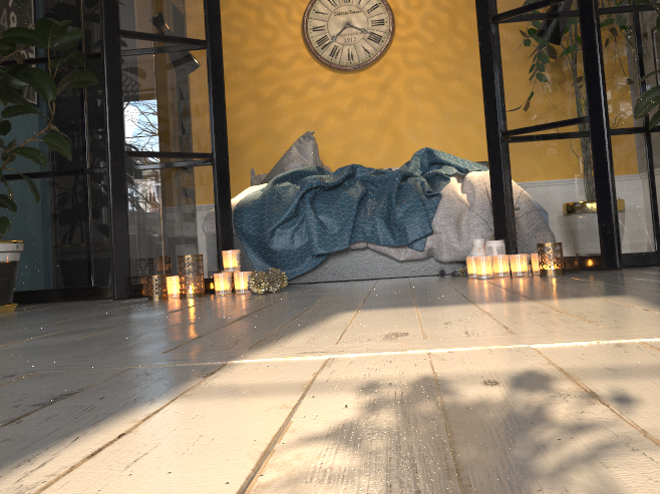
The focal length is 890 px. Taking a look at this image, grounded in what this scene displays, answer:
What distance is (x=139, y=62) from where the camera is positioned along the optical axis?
4010 mm

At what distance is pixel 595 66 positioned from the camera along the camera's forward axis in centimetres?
375

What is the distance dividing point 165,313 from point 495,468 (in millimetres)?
2294

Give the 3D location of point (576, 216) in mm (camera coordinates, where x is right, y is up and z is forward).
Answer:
(1069, 133, 3884)

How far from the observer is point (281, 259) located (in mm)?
4696

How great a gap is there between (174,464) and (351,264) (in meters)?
4.03

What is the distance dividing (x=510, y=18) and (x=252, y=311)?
86.3 inches

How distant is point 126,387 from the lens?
1.21 m

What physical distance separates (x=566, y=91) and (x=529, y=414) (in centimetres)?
325

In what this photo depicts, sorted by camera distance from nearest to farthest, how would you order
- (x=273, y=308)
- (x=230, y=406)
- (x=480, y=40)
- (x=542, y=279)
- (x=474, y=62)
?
(x=230, y=406) < (x=273, y=308) < (x=542, y=279) < (x=480, y=40) < (x=474, y=62)

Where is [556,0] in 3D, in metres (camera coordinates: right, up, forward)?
(1.00, 1.09, 3.88)

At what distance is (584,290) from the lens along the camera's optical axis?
2721mm

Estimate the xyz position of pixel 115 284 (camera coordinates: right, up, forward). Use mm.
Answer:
(-935, -161, 3880)

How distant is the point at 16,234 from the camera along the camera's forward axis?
4394 mm

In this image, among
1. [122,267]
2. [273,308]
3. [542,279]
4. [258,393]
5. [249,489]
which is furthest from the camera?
[122,267]

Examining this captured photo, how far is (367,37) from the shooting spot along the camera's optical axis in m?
6.87

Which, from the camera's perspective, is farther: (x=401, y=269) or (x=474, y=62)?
(x=474, y=62)

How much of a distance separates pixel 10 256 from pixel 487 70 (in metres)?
2.32

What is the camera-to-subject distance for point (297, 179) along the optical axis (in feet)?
16.8

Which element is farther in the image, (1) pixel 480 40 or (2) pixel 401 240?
(2) pixel 401 240

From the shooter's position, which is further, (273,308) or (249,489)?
(273,308)

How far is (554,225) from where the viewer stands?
156 inches

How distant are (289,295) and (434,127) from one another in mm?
3560
